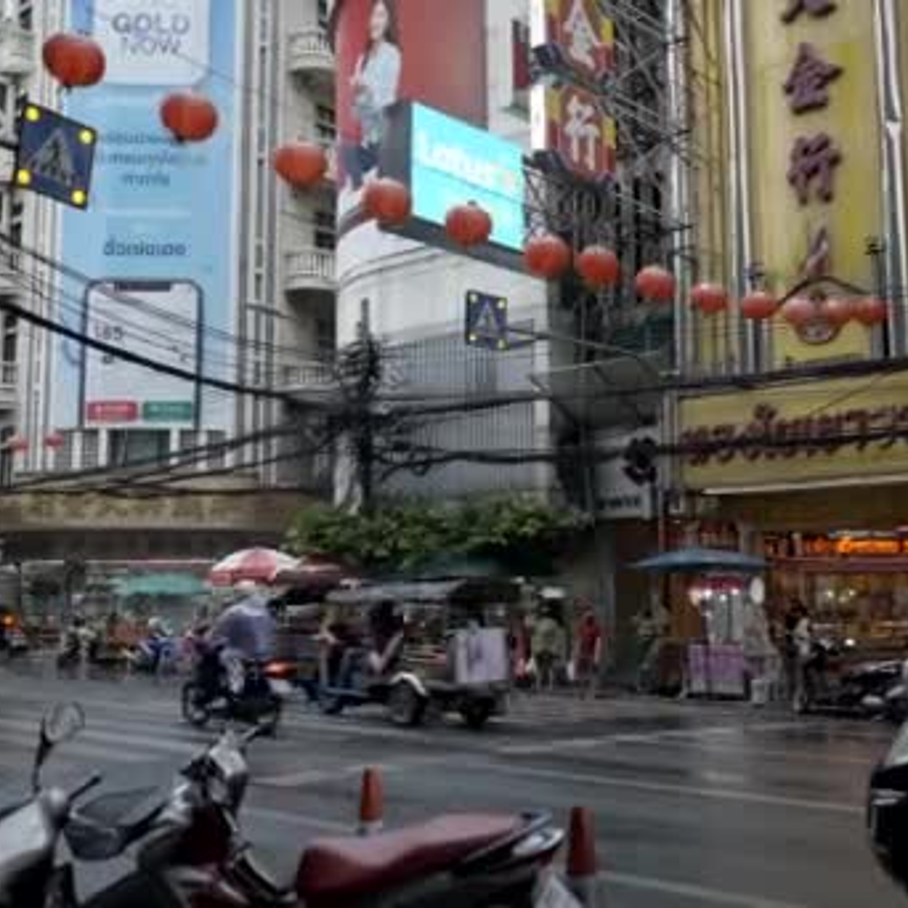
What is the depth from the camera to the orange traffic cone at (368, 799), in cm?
716.0
